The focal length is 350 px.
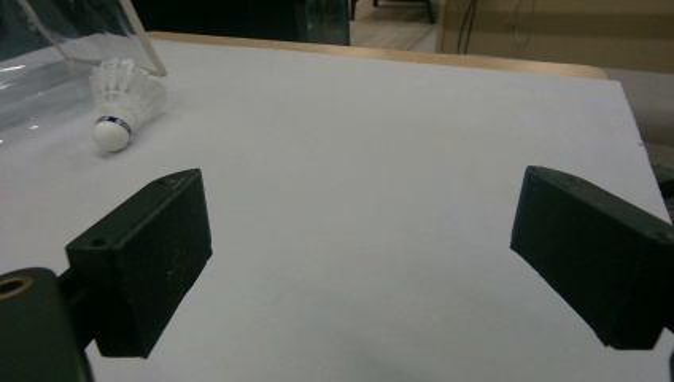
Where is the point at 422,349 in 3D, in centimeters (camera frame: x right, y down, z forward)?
(3.7, 6.8, 14.7)

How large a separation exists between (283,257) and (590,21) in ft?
4.583

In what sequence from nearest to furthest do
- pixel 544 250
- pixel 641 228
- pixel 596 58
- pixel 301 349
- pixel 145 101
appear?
pixel 641 228
pixel 544 250
pixel 301 349
pixel 145 101
pixel 596 58

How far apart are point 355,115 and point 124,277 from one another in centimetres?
27.3

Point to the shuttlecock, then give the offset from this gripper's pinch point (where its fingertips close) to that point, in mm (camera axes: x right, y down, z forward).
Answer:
(123,99), offset (-195, -86, 188)

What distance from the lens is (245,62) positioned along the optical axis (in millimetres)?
445

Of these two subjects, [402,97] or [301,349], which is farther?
[402,97]

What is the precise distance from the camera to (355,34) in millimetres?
2919

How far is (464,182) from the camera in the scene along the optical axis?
0.755ft

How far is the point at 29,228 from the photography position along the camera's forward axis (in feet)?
0.739

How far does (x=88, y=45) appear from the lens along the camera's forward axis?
460mm

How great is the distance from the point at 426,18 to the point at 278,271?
3.509m

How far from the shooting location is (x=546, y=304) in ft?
0.521

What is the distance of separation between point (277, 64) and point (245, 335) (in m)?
0.357

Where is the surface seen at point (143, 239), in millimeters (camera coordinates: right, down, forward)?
(-37, 9, 66)

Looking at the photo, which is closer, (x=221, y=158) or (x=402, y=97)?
(x=221, y=158)

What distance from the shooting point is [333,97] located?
0.346 m

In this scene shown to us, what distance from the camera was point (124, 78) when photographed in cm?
30.5
